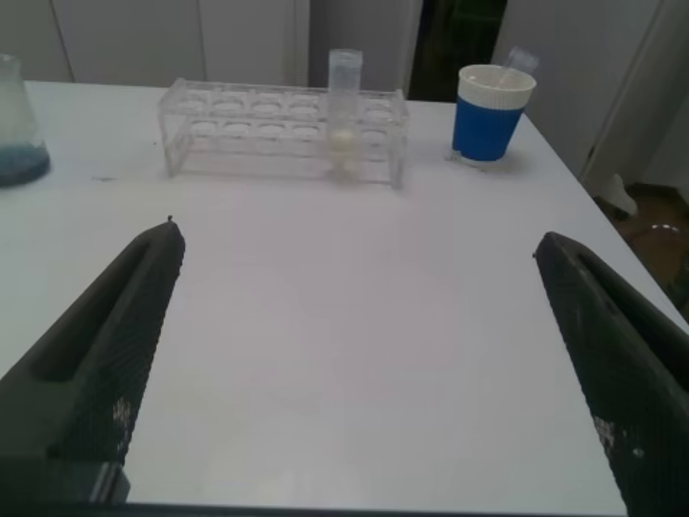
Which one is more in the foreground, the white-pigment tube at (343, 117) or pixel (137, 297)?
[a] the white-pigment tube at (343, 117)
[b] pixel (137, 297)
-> b
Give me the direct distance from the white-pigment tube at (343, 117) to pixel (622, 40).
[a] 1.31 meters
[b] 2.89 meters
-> a
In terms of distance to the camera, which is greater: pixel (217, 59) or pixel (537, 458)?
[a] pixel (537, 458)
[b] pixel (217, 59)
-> b
